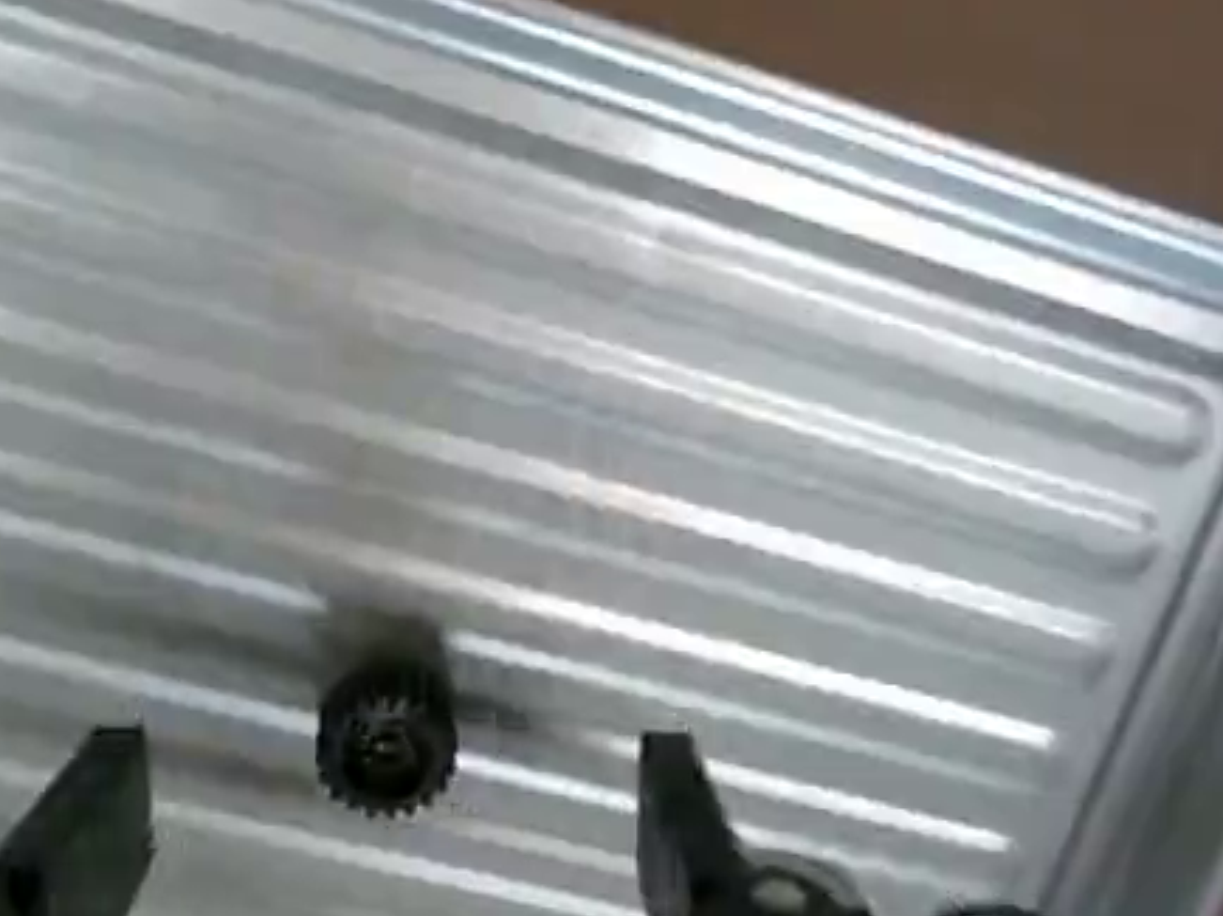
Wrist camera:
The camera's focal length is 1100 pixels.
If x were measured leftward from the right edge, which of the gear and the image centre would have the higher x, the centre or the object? the object
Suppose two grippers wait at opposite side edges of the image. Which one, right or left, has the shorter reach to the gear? left
